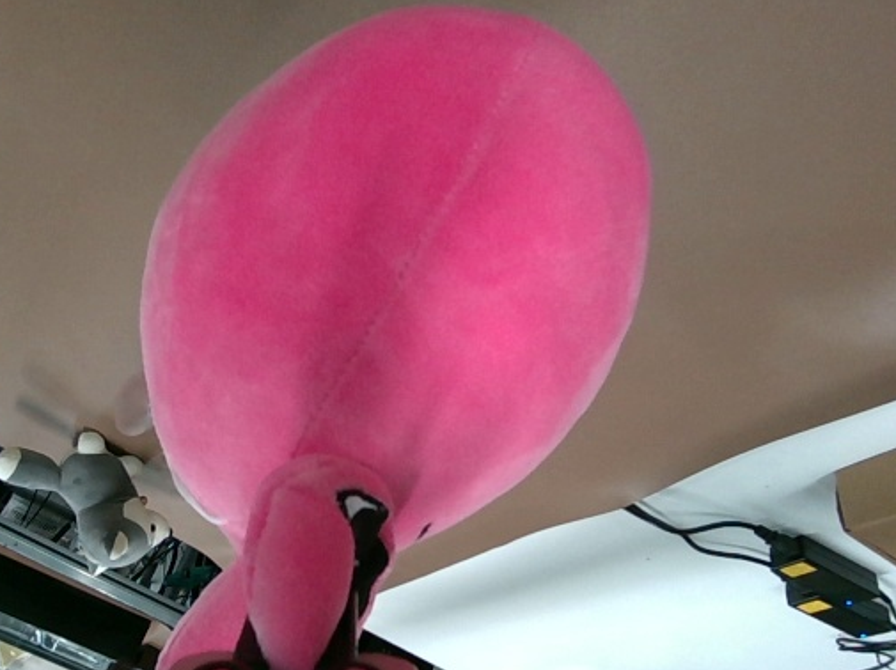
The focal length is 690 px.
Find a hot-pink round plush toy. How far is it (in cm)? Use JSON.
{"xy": [400, 247], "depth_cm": 16.4}
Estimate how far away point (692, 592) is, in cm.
89.4
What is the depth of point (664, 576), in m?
0.884
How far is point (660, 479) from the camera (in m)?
0.724
